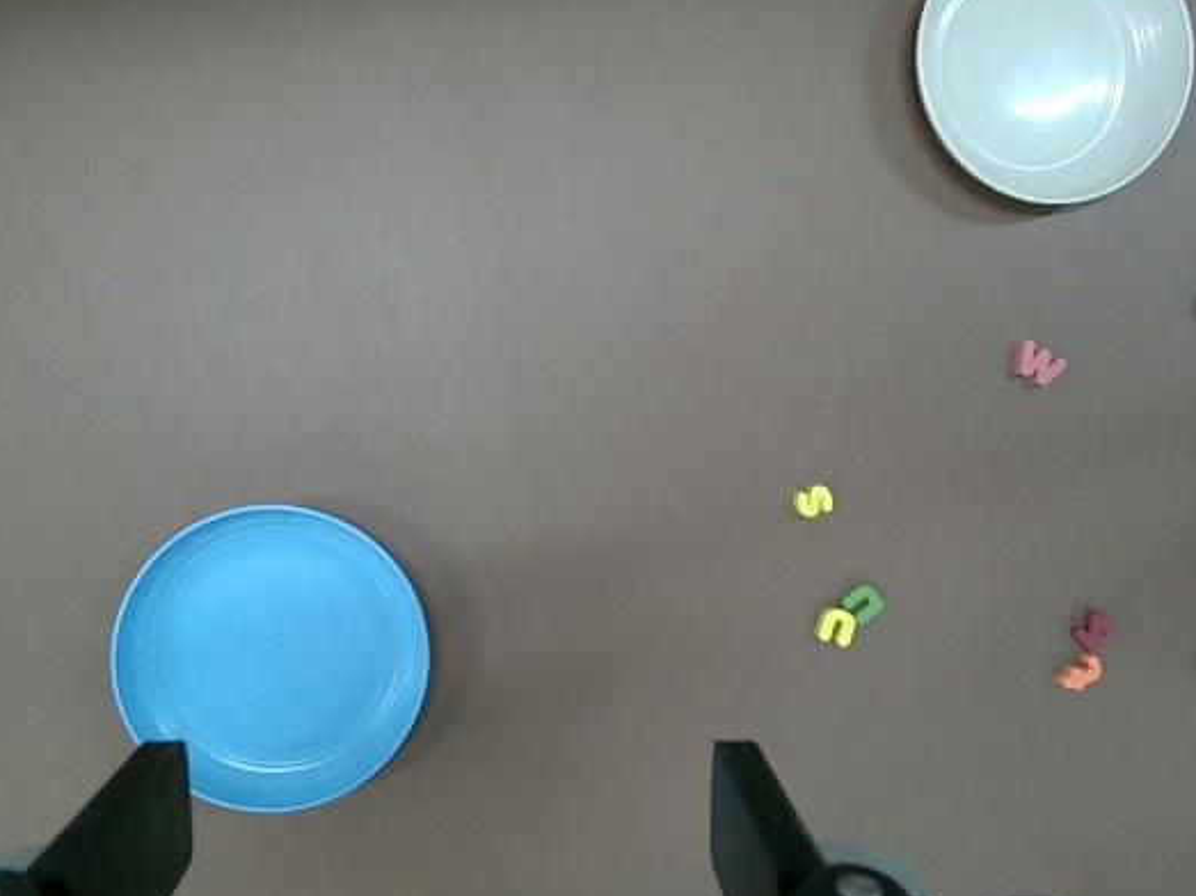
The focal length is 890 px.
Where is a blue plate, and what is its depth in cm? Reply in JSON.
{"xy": [270, 652], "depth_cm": 57.9}
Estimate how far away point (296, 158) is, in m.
0.572
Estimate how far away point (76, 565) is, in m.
0.572
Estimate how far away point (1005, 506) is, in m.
0.623
